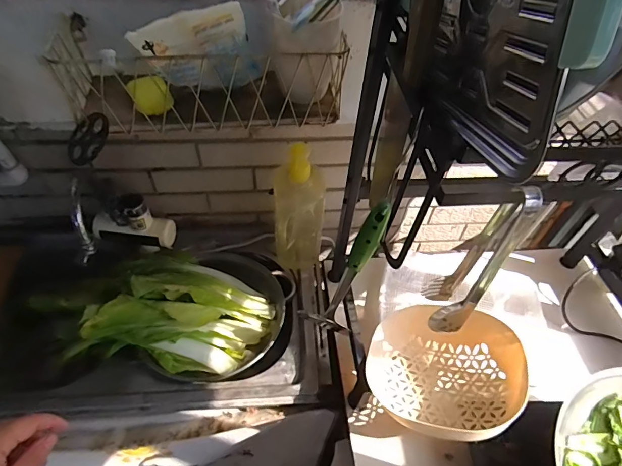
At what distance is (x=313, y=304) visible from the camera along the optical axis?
2.598 ft

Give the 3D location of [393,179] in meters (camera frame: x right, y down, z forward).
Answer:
(0.086, -0.057, 0.423)

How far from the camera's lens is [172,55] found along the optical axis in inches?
17.23

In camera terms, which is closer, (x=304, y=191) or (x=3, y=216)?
(x=304, y=191)

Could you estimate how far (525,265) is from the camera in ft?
2.937

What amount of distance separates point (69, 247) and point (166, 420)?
45.0 cm

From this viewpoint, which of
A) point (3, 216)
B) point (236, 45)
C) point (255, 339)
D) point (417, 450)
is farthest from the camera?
point (3, 216)

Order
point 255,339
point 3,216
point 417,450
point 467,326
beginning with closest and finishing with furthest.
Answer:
point 417,450
point 467,326
point 255,339
point 3,216

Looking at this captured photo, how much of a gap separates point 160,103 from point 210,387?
0.470 meters

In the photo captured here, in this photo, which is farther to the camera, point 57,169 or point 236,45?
point 57,169

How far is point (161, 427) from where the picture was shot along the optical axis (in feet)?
2.353

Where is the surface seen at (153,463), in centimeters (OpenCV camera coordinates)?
(-35.7, 52.2, 91.2)

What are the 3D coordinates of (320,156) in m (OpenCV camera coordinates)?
(0.018, -0.144, 0.756)

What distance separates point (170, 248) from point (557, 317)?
2.589 ft

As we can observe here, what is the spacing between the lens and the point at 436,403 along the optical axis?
62.3 centimetres

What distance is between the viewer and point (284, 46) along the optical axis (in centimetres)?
46.9

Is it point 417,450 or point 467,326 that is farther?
point 467,326

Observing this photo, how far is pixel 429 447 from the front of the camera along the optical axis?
63.0 cm

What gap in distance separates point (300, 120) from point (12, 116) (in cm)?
45.3

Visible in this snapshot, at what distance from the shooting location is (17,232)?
2.792 feet

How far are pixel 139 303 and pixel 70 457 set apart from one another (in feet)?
1.491

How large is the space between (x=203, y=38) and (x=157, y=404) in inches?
22.40

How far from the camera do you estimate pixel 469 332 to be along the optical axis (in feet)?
2.250
